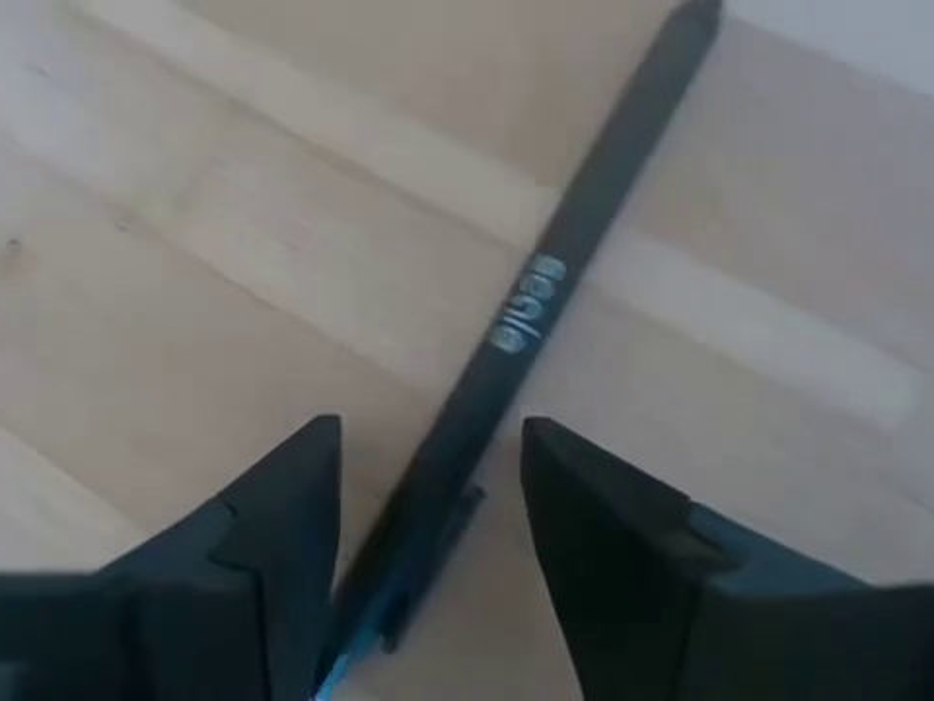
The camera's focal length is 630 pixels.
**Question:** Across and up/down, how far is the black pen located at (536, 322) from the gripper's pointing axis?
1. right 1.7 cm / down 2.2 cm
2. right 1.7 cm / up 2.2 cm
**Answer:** 2

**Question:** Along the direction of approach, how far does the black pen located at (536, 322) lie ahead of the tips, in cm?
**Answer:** 1.0 cm

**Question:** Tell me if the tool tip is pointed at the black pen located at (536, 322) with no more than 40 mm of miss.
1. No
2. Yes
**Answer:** 2

